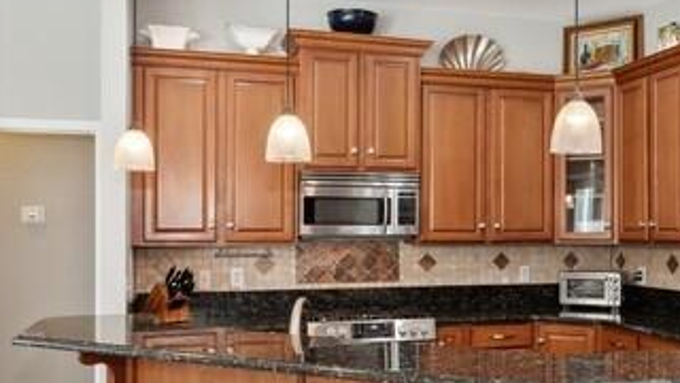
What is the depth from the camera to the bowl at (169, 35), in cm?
415.5
